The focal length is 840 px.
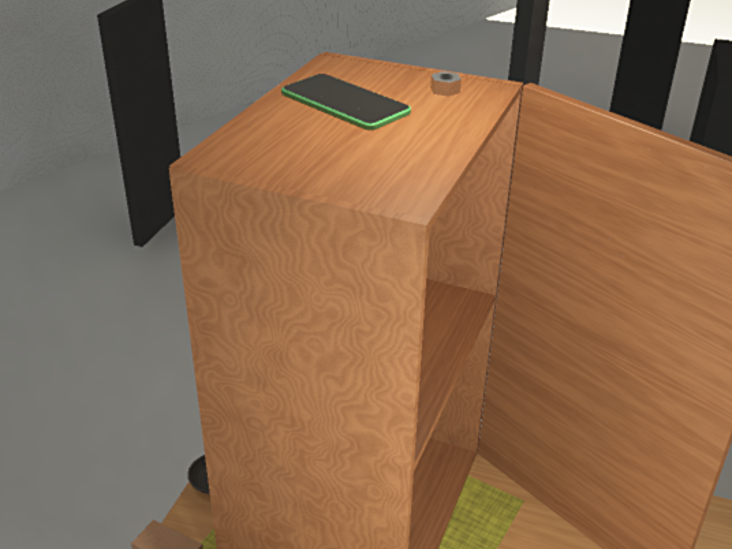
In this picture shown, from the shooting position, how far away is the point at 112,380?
8.110 feet

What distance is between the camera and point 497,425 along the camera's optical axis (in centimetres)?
129.2

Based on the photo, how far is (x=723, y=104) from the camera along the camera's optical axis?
2.65m

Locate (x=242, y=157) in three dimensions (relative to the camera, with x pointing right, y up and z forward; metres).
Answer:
(-0.124, 0.117, 0.832)

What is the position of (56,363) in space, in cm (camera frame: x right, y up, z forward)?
(-93.5, -27.0, 252.8)

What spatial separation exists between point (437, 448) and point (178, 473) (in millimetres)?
1050

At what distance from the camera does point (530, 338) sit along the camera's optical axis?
1.16m

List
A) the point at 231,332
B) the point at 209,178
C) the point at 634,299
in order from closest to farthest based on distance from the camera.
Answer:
the point at 209,178
the point at 231,332
the point at 634,299

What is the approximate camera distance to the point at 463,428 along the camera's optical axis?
4.381 ft

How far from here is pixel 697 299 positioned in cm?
93.2

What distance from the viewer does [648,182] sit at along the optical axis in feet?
3.02

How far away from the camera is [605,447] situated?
1.13 m

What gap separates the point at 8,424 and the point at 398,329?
73.23 inches

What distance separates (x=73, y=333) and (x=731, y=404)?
85.12 inches

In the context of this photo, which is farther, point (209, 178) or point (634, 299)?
point (634, 299)

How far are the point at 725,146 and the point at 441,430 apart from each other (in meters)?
1.85

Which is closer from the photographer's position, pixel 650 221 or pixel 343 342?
pixel 343 342
